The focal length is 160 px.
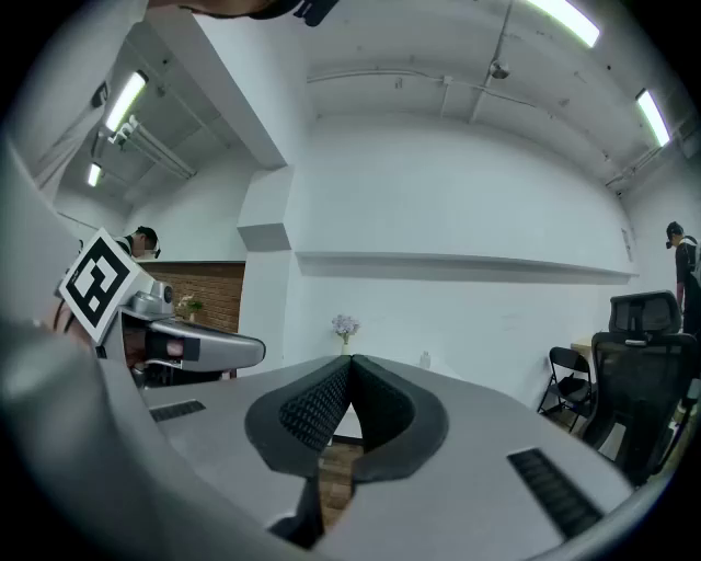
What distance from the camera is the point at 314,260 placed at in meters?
1.255

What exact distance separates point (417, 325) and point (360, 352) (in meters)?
0.437

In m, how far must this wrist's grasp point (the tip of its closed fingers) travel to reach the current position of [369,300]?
1.062

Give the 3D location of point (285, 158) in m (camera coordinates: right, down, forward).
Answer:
(-0.500, -0.903, 1.048)

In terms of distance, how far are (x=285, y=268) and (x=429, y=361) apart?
43.54 inches

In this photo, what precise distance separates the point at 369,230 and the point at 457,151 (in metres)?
1.144

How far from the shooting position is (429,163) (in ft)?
3.655

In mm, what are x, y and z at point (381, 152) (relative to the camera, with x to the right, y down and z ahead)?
(254, -1045, 1186)

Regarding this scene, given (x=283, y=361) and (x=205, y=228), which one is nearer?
(x=283, y=361)

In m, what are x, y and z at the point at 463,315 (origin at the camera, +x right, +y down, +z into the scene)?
(0.812, 0.271, 1.049)

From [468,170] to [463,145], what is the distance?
0.350 metres

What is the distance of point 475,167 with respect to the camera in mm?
1061

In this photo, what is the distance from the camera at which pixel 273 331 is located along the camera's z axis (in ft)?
3.347

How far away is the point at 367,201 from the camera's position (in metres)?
1.116

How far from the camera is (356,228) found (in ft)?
3.577

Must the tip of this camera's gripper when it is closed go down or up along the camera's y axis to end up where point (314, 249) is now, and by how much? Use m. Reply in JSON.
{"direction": "up", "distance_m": 0.246}

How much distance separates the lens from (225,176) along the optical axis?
58.25 inches

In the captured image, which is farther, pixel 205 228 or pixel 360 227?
pixel 205 228

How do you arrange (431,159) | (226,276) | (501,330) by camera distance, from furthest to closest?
(226,276) → (431,159) → (501,330)

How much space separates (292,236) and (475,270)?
4.493 feet

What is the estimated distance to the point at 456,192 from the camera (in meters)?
1.045

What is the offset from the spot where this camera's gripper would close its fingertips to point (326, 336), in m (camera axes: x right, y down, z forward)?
(-0.169, 0.375, 1.041)

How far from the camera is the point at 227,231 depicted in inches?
51.66

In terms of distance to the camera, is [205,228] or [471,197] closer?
[471,197]

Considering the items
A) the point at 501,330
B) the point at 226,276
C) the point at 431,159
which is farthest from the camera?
the point at 226,276

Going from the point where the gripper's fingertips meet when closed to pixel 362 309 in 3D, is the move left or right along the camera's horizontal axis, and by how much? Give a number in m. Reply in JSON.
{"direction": "right", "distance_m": 0.082}

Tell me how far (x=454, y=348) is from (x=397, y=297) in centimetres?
56.4
